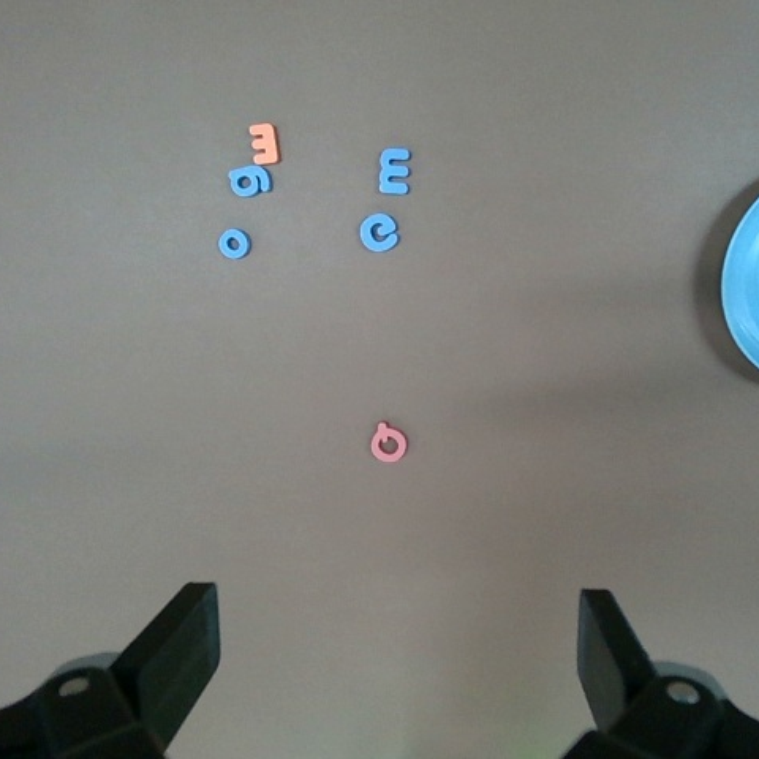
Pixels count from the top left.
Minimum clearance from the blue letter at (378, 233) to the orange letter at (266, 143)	85 millimetres
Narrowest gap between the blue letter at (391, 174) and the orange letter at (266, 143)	84 millimetres
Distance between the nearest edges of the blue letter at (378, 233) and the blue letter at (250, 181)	83 millimetres
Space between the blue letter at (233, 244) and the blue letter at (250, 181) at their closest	28 millimetres
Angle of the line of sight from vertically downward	13°
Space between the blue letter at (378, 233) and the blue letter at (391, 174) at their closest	16 millimetres
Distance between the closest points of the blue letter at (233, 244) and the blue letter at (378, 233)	94 millimetres
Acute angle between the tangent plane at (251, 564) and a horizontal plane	0°
